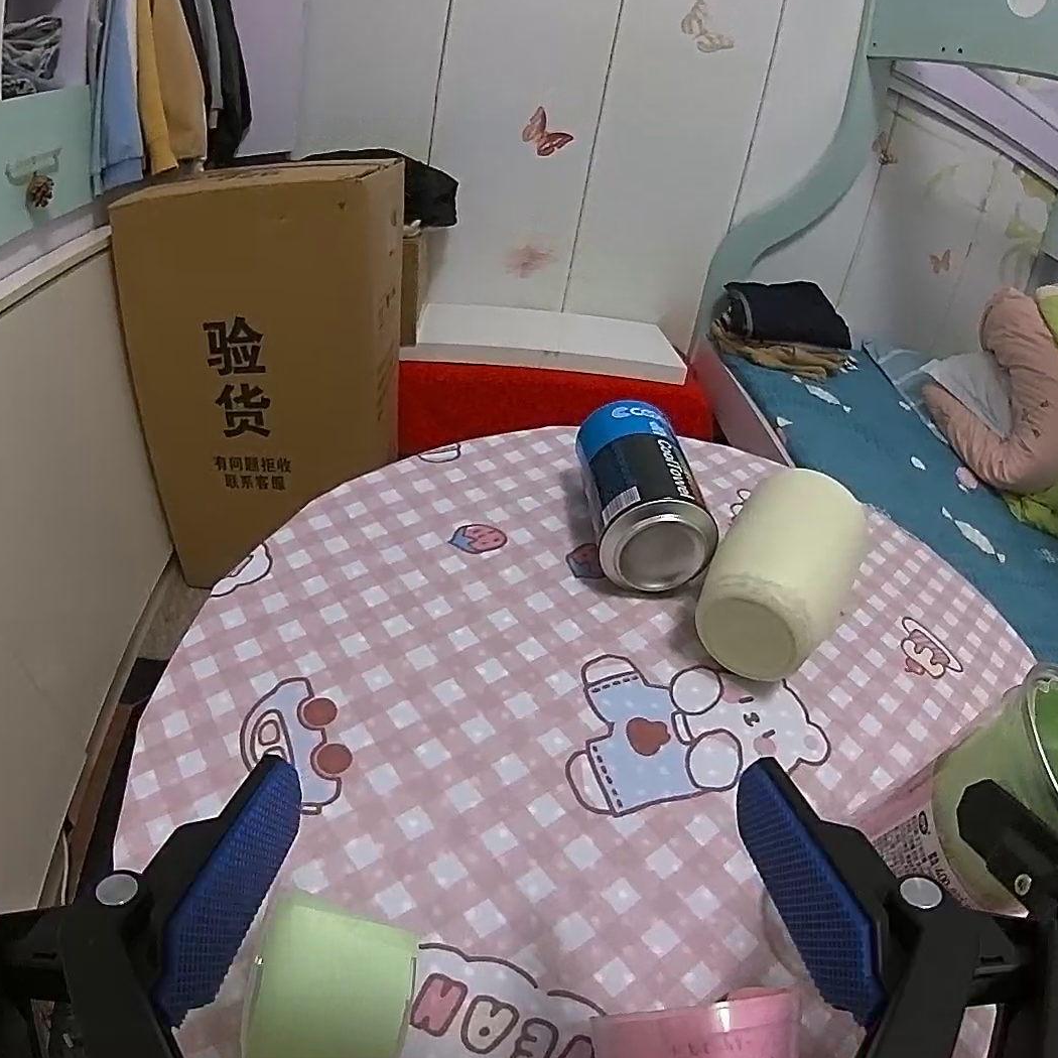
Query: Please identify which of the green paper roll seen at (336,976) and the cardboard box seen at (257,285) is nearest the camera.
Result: the green paper roll
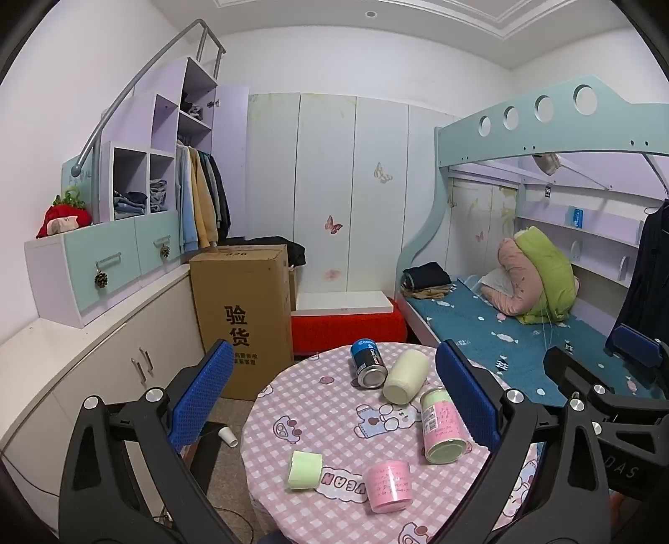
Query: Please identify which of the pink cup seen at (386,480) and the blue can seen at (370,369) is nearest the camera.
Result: the pink cup
